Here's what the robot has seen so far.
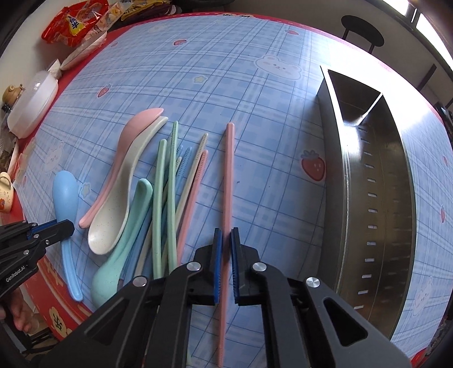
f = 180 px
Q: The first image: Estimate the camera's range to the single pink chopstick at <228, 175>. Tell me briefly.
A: That's 143mm.
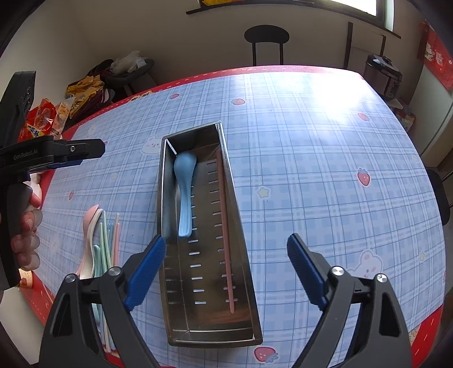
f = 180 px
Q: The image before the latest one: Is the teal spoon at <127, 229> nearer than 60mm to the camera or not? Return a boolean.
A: false
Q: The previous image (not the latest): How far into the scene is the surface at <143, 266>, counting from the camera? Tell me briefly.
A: 121mm from the camera.
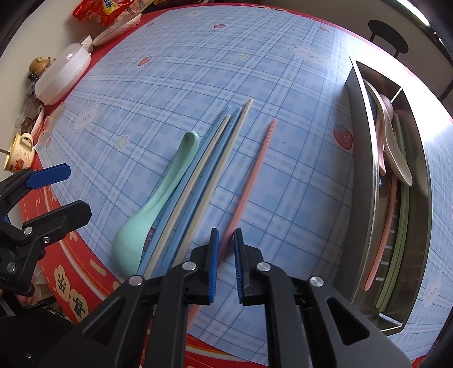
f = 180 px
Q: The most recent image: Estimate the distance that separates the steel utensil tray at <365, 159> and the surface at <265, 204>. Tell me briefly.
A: Approximately 94mm.
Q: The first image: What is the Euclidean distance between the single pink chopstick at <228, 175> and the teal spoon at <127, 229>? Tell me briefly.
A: It comes to 99mm.
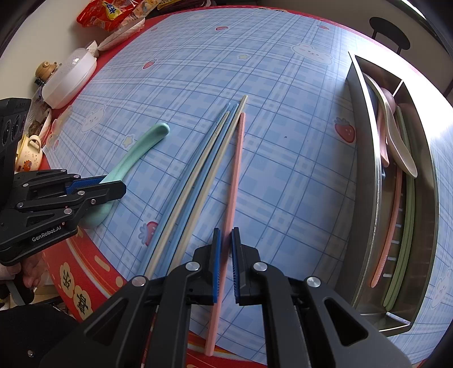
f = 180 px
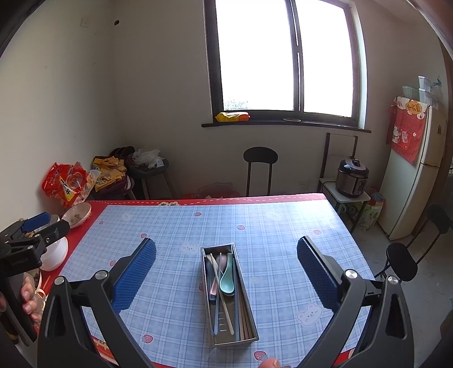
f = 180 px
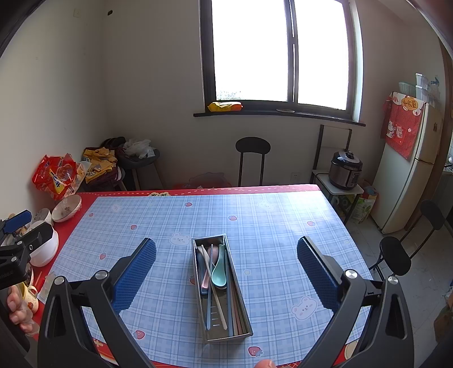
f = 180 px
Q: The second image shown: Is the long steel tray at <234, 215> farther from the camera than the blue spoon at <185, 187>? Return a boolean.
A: false
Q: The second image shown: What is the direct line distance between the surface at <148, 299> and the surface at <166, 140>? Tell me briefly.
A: Somewhere around 238mm.
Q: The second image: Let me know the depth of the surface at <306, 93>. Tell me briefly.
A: That's 316mm.
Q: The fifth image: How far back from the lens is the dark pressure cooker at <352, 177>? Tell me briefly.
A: Maybe 1072mm.
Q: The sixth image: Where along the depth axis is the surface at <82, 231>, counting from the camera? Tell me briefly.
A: The surface at <82, 231> sits about 506mm away.
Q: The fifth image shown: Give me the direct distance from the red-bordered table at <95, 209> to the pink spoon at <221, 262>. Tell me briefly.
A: Somewhere around 723mm.
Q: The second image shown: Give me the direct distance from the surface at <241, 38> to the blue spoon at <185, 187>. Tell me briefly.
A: ~1088mm
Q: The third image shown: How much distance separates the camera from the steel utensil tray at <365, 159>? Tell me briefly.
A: About 108mm from the camera.
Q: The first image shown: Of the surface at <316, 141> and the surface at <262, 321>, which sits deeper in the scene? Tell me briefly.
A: The surface at <316, 141>, I'd say.
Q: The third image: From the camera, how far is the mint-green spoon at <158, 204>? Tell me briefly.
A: 139mm or so.
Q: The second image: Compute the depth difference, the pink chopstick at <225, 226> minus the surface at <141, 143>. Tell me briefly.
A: Approximately -118mm.
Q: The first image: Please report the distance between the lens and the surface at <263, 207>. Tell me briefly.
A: It's roughly 136mm from the lens.
